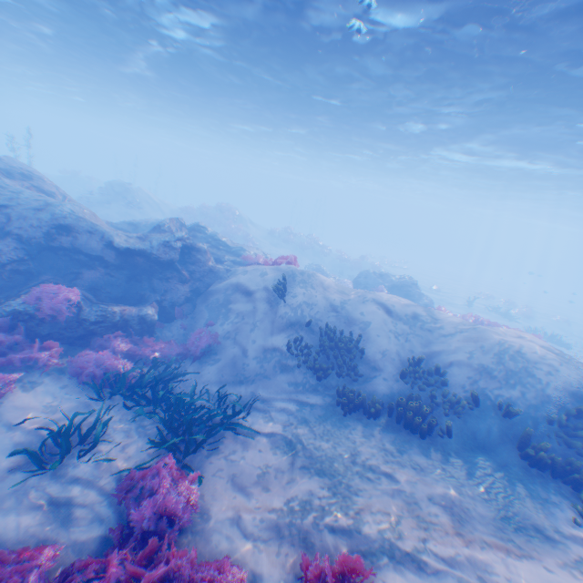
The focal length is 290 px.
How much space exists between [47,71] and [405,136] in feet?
105

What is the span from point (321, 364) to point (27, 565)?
25.4ft

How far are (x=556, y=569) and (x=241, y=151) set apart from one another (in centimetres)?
5619

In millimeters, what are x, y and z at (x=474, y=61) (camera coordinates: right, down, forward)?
(7284, -9173, 11625)

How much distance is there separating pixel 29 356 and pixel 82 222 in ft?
17.1

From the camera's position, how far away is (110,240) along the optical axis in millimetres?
10906

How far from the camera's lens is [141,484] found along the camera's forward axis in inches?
220

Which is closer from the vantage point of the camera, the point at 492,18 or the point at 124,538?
the point at 124,538

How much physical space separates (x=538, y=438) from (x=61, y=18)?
27248 mm

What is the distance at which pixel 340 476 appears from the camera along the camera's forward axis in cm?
643

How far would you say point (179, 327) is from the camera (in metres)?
11.5

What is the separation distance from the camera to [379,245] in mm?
78875

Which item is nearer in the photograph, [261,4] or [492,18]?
[492,18]

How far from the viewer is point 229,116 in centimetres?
2841

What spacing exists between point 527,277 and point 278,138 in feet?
260

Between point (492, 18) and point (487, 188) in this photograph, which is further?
point (487, 188)

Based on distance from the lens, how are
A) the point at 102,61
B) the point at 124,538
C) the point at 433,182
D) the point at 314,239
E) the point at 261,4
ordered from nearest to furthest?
the point at 124,538 → the point at 261,4 → the point at 102,61 → the point at 314,239 → the point at 433,182

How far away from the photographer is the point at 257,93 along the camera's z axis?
67.1ft

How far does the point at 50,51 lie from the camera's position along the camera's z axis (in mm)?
20875

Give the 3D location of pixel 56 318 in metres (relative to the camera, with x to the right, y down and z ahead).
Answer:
(-6.91, 0.79, 8.59)

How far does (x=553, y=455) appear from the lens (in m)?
6.79

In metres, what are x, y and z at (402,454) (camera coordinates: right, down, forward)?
(2.73, 4.01, 7.19)

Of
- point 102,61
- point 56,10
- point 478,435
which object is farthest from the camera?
point 102,61
